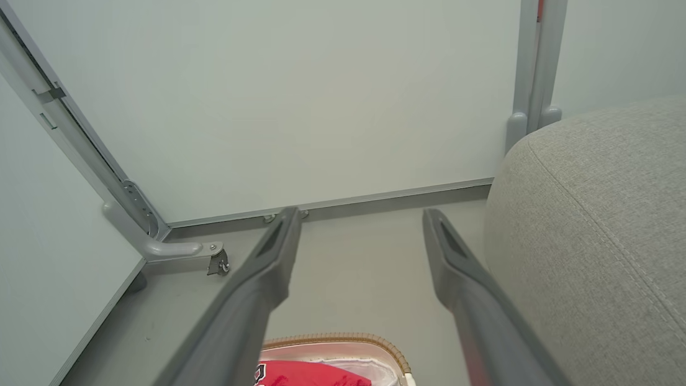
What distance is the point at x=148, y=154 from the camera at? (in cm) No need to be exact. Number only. 70
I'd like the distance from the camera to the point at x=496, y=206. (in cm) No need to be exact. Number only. 39
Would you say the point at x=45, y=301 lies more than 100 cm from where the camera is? No.
